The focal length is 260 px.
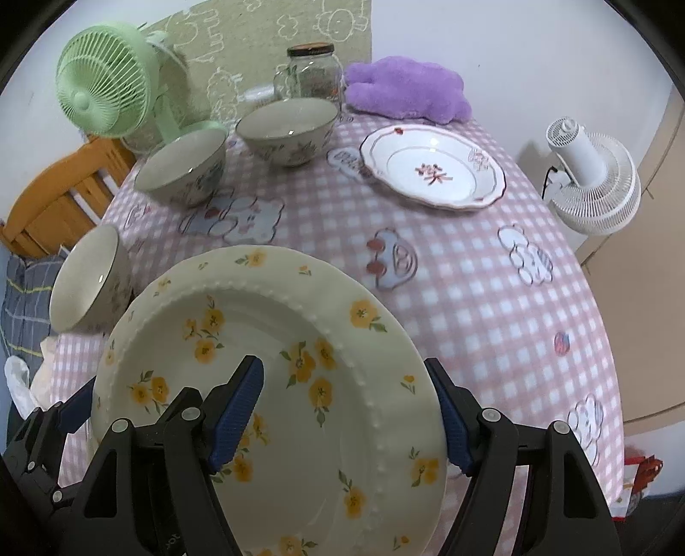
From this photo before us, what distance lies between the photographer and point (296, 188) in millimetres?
290

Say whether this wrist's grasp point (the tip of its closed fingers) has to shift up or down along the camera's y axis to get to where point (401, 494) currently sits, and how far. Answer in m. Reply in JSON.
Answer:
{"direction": "down", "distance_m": 0.034}

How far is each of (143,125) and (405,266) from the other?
0.62 meters

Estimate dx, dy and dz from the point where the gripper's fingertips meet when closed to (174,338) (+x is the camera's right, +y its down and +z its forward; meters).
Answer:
(-0.099, -0.010, 0.003)

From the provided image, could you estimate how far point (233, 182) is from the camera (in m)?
0.31

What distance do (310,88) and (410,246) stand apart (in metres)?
0.29

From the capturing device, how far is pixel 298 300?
11.3 cm

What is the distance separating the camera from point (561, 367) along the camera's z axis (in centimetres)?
17.7

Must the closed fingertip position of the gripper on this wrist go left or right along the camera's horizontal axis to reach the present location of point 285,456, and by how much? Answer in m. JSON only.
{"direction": "left", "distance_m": 0.029}

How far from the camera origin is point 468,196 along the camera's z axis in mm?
268

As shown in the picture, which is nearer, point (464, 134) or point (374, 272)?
point (374, 272)

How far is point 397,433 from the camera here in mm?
82

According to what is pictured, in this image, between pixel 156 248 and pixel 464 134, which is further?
pixel 464 134

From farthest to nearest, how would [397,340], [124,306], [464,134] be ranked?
[464,134] > [124,306] > [397,340]

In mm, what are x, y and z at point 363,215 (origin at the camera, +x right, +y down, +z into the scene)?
(24, -80, 265)

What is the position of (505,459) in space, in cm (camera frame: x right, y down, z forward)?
(4.5, 4.5, 5.1)

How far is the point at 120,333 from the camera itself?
0.12 m

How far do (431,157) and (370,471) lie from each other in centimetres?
35.2

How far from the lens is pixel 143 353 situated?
0.12m

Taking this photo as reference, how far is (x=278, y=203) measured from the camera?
0.916 ft

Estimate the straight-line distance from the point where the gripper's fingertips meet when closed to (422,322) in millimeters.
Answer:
103

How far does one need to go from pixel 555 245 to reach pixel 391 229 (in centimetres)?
21.6

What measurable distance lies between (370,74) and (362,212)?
0.998 ft

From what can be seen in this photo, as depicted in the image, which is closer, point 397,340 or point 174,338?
point 397,340

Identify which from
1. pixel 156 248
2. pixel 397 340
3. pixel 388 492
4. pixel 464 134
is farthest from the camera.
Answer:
pixel 464 134

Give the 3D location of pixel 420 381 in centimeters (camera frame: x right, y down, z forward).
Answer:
(2.9, 3.2, 8.9)

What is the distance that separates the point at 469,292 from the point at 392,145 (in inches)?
8.50
